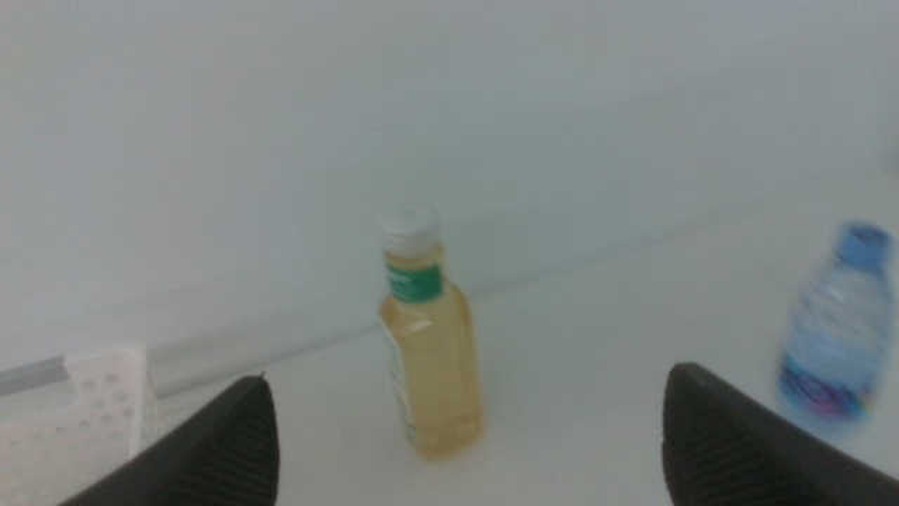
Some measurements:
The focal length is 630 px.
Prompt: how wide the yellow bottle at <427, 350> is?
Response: It's about 6.1 centimeters across.

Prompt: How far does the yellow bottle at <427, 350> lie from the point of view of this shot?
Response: Maybe 43.5 centimeters.

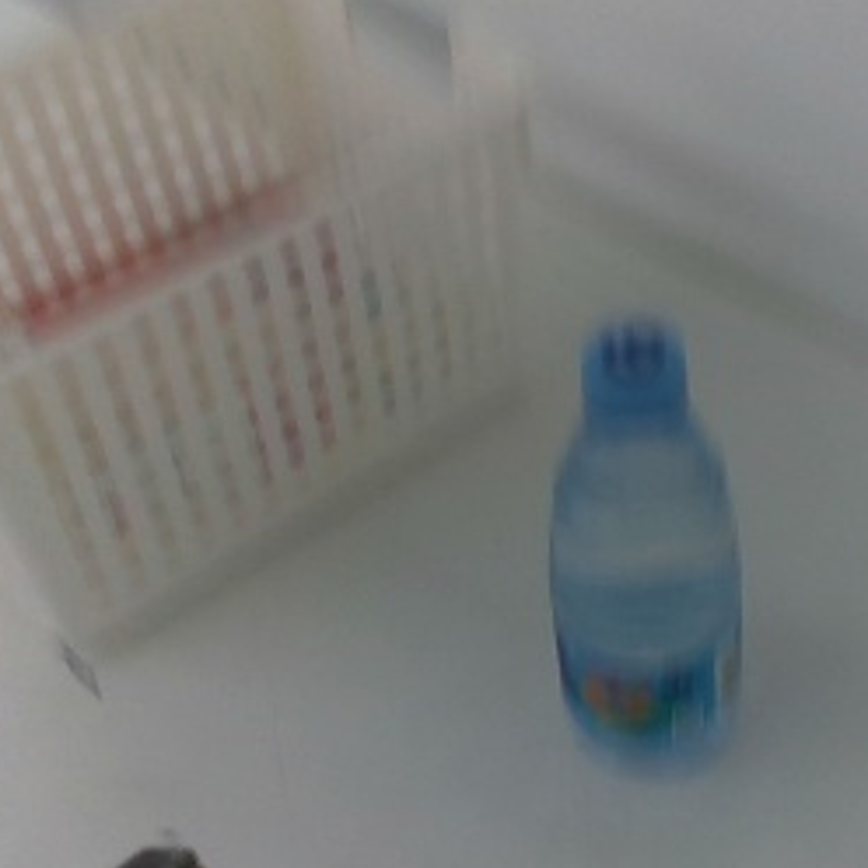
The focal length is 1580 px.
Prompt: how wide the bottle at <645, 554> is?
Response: It's about 5.9 centimeters across.

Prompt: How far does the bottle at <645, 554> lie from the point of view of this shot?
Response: Maybe 49.1 centimeters.

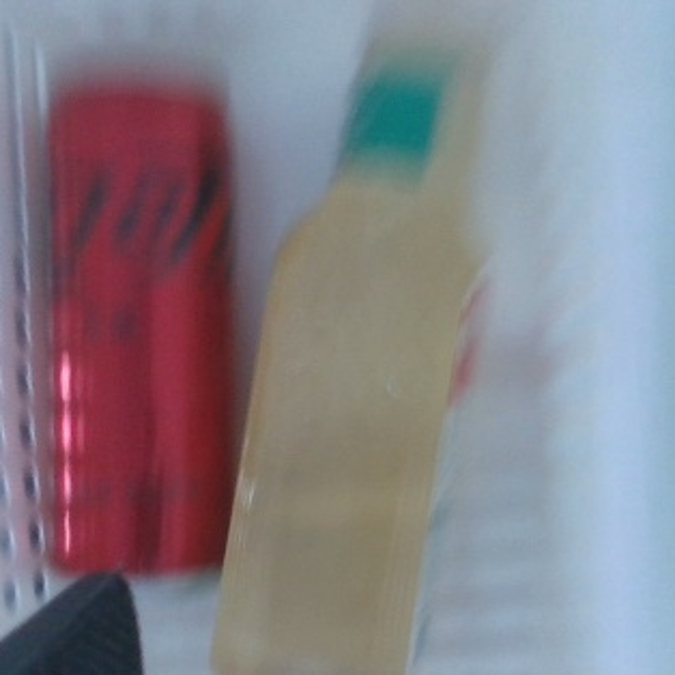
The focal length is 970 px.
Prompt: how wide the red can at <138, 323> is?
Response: It's about 4.6 centimeters across.

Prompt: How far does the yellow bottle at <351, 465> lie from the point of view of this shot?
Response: Maybe 23.1 centimeters.

